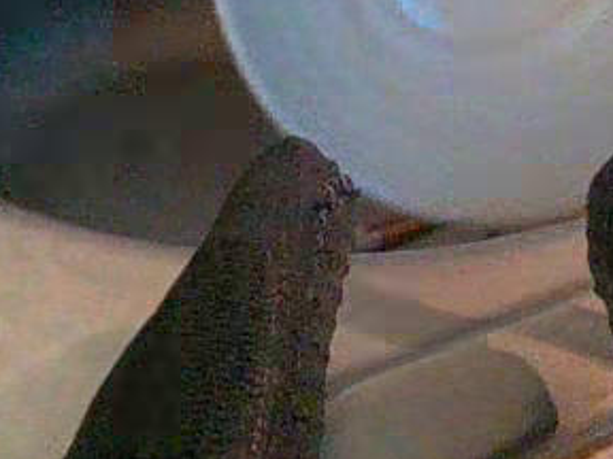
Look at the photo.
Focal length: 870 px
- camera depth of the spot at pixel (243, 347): 0.069 metres
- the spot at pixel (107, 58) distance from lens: 0.454 metres
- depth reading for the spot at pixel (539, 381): 0.117 metres
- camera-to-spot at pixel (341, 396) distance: 0.114 metres
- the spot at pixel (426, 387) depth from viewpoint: 0.115 metres
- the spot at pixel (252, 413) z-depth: 0.065 metres
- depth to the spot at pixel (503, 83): 0.251 metres
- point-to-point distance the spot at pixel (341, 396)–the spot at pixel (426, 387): 0.011 metres
